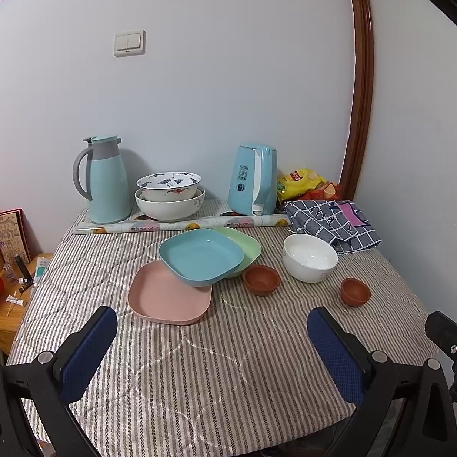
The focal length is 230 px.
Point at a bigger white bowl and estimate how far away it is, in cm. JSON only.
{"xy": [169, 207], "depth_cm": 54.3}
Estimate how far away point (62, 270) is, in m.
0.43
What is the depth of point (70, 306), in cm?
35.8
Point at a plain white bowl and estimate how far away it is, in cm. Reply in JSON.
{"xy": [309, 258], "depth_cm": 47.7}
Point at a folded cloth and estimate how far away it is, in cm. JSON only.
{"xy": [332, 223], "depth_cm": 57.9}
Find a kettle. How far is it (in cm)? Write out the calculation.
Pixel: (254, 180)
Edge pixels: (252, 216), (253, 143)
Size in the image = sqrt((253 - 252)^2 + (216 - 143)^2) = 73 px
Actual size: about 20.2 cm
Depth = focal length * actual size / size in the image = 230 * 20.2 / 73 = 63.6 cm
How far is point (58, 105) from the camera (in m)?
0.48
